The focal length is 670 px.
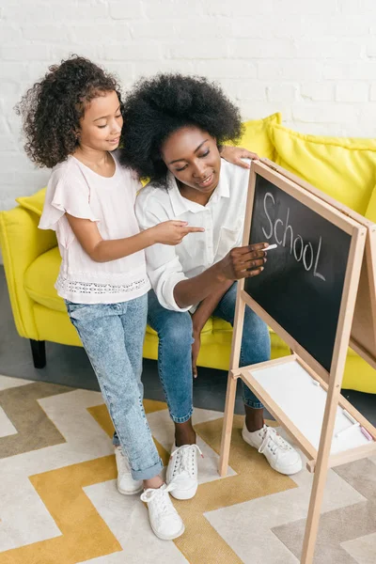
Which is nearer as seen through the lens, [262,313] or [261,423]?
[262,313]

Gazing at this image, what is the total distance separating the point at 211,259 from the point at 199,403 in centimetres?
54

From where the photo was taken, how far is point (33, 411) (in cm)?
224

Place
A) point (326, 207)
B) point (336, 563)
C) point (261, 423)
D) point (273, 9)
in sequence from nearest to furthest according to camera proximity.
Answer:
1. point (326, 207)
2. point (336, 563)
3. point (261, 423)
4. point (273, 9)

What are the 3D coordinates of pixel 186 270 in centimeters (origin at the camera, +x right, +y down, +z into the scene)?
(0, -3, 199)

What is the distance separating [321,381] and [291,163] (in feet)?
2.94

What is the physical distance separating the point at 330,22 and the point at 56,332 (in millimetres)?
1491

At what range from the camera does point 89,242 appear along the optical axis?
62.0 inches

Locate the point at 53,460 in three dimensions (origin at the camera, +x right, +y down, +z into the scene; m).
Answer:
(-0.40, 0.53, 2.01)

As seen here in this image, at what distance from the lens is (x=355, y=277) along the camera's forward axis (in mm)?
1232

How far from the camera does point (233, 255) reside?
5.04 ft

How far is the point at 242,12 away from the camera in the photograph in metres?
2.54

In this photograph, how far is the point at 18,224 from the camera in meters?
2.27

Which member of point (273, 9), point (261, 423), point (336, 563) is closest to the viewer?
point (336, 563)

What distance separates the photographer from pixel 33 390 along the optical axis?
235cm

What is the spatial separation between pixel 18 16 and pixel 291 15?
1.17 metres

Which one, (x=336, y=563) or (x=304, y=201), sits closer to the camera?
(x=304, y=201)

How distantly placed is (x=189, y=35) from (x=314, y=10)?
1.63 feet

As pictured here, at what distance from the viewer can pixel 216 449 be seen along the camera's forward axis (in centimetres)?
203

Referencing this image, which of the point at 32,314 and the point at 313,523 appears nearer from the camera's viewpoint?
the point at 313,523

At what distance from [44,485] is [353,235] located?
1.20 metres

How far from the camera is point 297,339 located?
4.90 ft

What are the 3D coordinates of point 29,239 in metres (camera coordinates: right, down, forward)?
(-0.54, -0.15, 2.31)
